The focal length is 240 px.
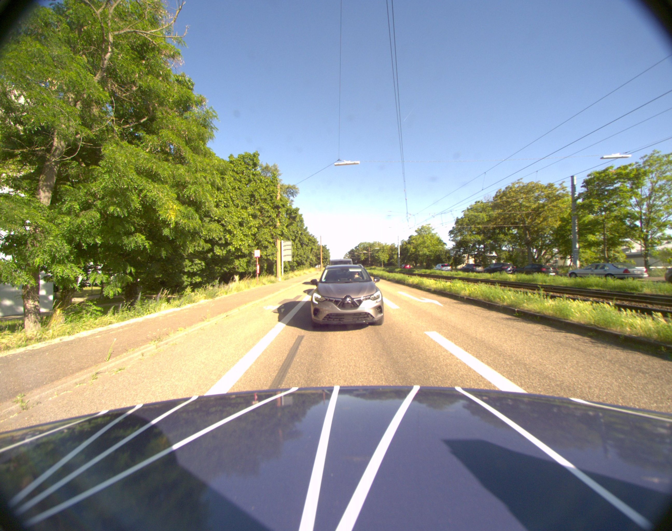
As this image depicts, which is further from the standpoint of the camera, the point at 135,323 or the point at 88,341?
the point at 135,323

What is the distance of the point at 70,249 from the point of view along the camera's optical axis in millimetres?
6111

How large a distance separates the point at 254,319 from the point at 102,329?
392 centimetres

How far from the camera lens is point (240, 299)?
41.2 ft

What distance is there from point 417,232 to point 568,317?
69.8 m

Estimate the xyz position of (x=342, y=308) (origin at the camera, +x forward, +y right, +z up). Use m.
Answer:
(5.25, 0.11, -0.89)

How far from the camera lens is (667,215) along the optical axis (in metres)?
22.7

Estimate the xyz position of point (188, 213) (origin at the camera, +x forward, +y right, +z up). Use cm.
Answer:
(707, -445, 164)

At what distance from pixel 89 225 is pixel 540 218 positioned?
44855 millimetres

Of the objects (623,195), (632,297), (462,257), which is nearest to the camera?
(632,297)

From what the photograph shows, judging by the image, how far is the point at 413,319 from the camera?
7108 mm

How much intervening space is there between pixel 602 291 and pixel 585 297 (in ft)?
9.46

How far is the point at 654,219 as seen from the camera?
79.3ft

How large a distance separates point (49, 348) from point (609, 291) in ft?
66.6

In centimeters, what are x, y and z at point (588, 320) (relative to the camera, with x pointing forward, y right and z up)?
(507, 539, -113)

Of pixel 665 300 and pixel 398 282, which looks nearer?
pixel 665 300

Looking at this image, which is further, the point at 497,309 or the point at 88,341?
the point at 497,309

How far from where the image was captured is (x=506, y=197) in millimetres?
35057

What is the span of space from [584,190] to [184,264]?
1456 inches

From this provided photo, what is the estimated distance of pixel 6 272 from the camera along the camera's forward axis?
17.6ft

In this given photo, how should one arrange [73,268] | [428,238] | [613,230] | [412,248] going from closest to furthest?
1. [73,268]
2. [613,230]
3. [428,238]
4. [412,248]

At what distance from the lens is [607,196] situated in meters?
23.6

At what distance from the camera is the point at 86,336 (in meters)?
6.23
